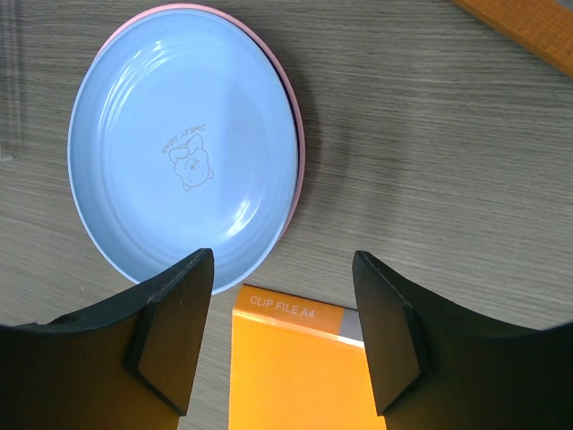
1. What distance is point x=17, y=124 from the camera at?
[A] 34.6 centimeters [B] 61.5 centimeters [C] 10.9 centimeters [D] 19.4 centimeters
A
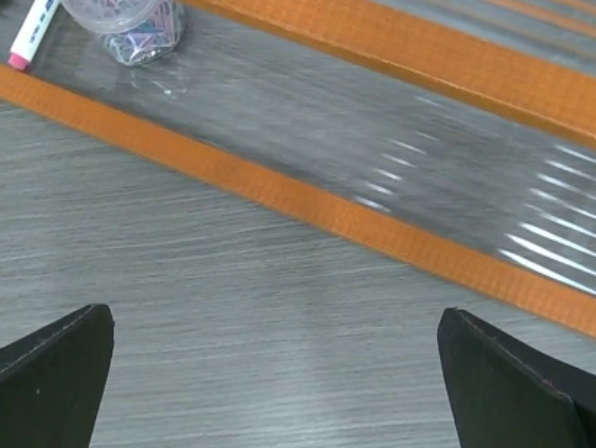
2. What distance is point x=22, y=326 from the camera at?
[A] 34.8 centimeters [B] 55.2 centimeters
A
